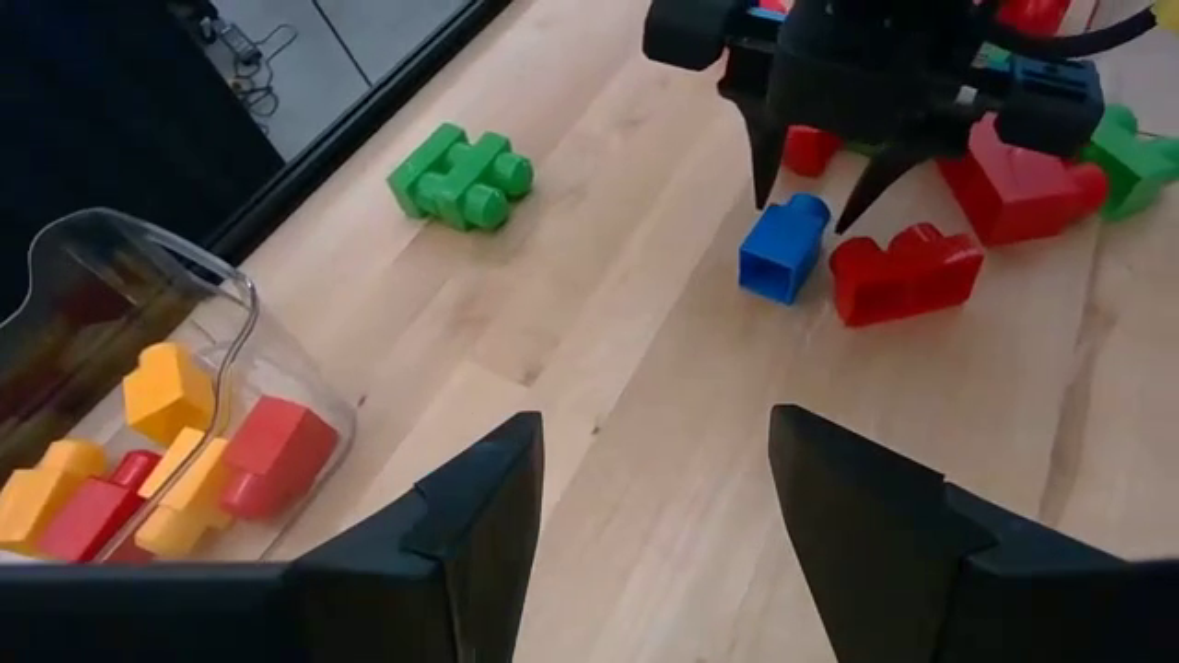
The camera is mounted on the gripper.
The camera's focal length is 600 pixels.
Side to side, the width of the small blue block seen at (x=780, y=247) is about 0.038 metres.
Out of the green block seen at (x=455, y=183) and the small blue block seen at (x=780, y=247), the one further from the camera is the green block.
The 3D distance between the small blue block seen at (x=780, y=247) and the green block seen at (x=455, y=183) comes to 0.209 metres.
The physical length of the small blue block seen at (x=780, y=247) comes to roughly 0.059 metres.
